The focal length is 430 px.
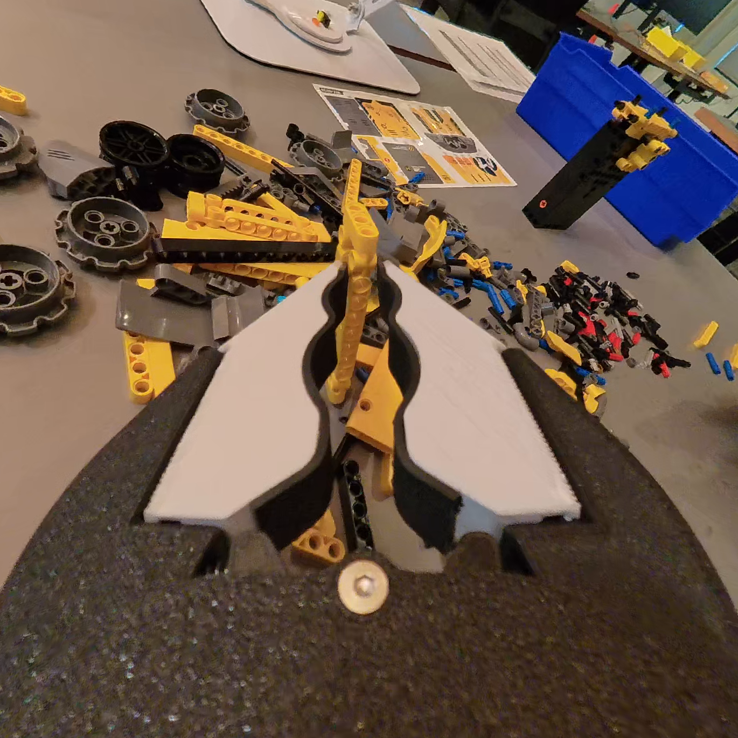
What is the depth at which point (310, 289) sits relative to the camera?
4.57 inches

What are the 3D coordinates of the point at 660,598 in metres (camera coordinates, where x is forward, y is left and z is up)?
(0.060, -0.037, -0.028)

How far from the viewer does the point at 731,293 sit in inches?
22.76

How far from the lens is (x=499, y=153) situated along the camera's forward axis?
18.19 inches

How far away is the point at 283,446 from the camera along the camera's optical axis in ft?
0.250

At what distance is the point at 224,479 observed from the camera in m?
0.071

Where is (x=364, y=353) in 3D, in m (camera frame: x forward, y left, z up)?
(0.206, 0.003, 0.009)

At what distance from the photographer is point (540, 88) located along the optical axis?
534mm

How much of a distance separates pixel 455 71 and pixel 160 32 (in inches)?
16.26

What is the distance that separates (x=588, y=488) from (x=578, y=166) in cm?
37.8

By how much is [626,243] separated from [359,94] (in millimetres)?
351

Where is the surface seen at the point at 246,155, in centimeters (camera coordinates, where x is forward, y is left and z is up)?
(25.3, 7.7, 13.4)

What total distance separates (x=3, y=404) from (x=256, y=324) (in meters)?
0.107

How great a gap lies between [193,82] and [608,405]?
0.365 metres

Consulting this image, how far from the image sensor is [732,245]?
7.336 ft

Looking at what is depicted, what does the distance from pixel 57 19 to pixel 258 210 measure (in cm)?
19.3

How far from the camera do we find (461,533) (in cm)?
7.3

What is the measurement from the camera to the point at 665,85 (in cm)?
403.8
